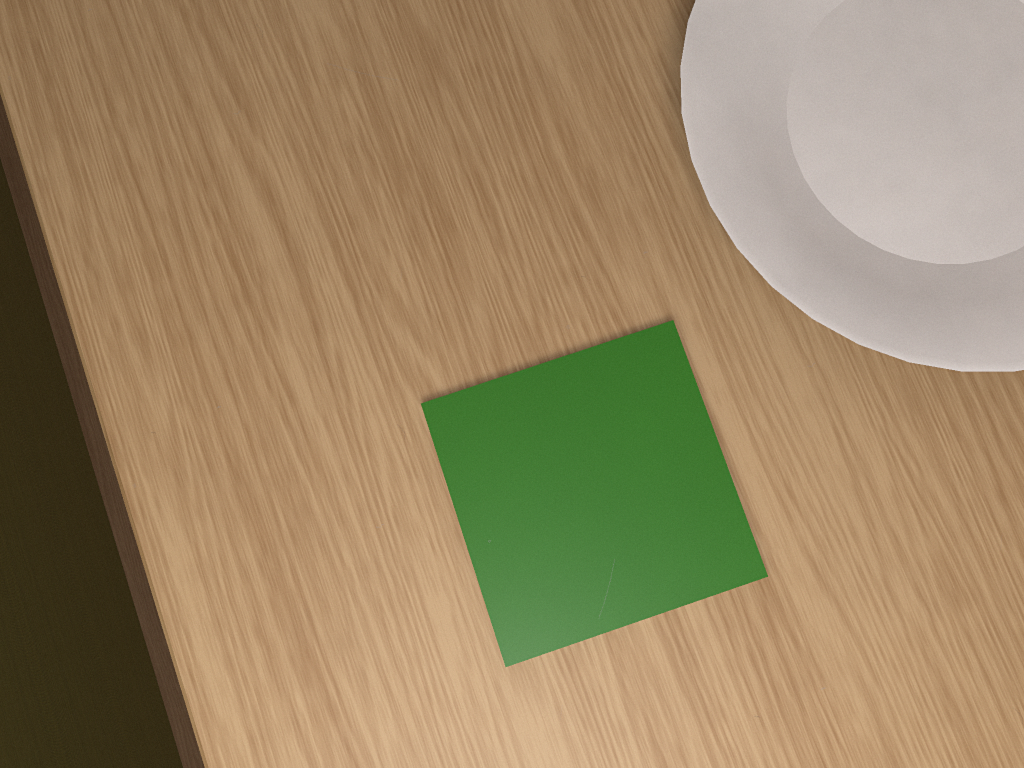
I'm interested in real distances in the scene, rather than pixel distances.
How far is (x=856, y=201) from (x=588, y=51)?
0.113 m

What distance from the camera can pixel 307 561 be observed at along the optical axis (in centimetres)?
31.8

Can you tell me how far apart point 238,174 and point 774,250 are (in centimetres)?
19.5

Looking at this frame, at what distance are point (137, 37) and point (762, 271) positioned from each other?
0.247 m

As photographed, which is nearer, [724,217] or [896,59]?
[724,217]

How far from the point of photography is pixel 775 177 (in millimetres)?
330

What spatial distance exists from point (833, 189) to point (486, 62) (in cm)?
13.6

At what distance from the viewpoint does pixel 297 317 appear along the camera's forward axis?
332 millimetres

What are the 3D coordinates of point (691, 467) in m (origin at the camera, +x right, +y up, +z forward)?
(0.062, -0.029, 0.320)

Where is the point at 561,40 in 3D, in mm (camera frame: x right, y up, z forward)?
(19, 129, 348)

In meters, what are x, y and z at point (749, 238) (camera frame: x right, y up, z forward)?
(0.080, 0.049, 0.313)

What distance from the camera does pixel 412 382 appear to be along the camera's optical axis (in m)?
0.328

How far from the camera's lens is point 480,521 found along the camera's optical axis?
0.318 meters

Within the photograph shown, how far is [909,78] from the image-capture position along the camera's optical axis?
0.340 m

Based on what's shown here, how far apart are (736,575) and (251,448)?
0.570ft

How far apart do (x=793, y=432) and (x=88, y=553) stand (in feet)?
2.551

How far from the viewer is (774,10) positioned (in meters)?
0.338

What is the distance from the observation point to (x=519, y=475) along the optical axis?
0.320 m

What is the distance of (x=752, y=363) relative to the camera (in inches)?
12.93

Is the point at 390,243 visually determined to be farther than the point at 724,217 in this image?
Yes

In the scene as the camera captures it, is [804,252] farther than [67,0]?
No
